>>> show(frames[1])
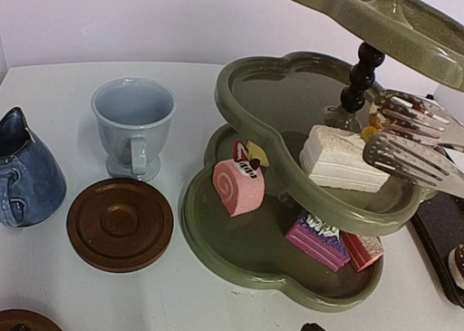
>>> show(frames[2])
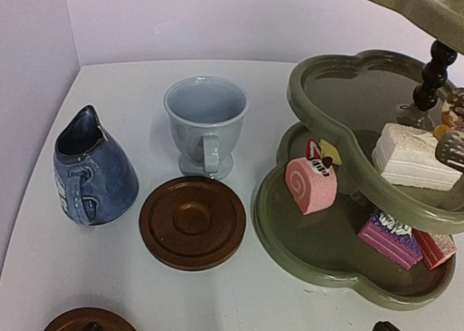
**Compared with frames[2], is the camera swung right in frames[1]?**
yes

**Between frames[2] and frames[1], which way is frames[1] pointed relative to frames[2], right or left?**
right

